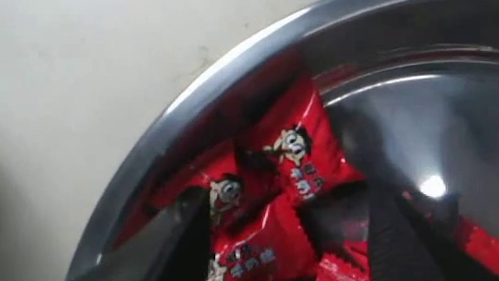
Up or down in my own frame, to aim at the candy at [294, 136]?
Answer: up
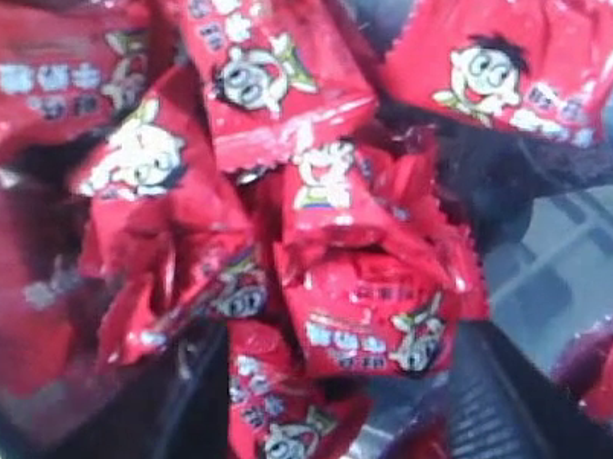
Up or down in my own frame, to aim at the candy at [8, 78]?
Answer: up
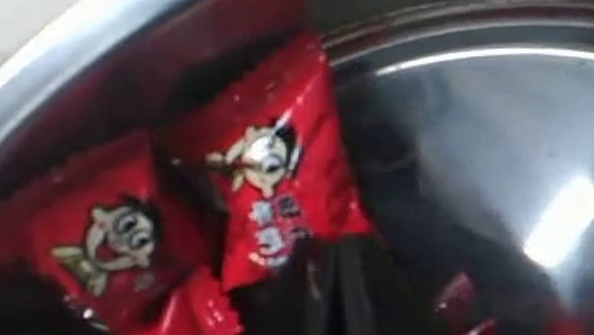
Up or down in my own frame, to aim at the candy at [268, 141]?
Answer: up
